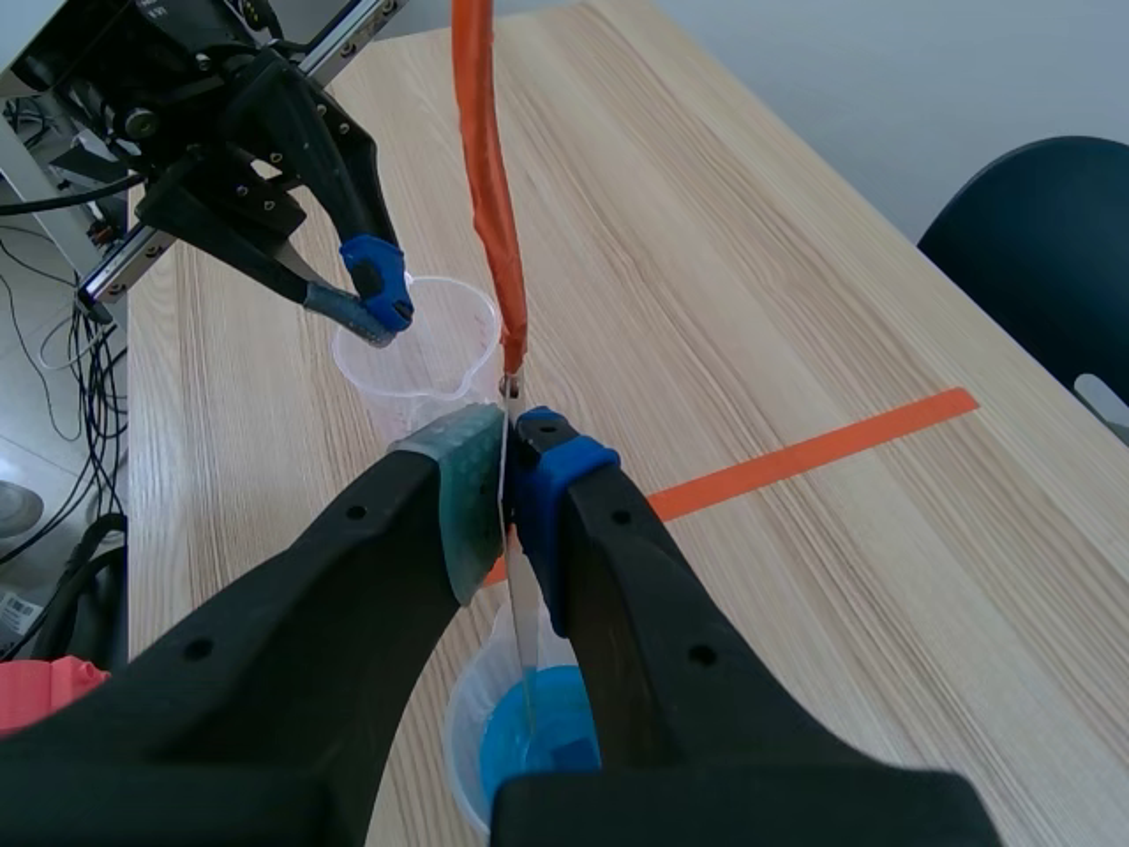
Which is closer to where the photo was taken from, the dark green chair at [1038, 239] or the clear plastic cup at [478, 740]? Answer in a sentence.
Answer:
For the dark green chair at [1038, 239] versus the clear plastic cup at [478, 740], closer to the camera is the clear plastic cup.
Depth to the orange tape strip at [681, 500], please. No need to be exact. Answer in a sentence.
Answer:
The distance between the lens and the orange tape strip at [681, 500] is 0.42 m.
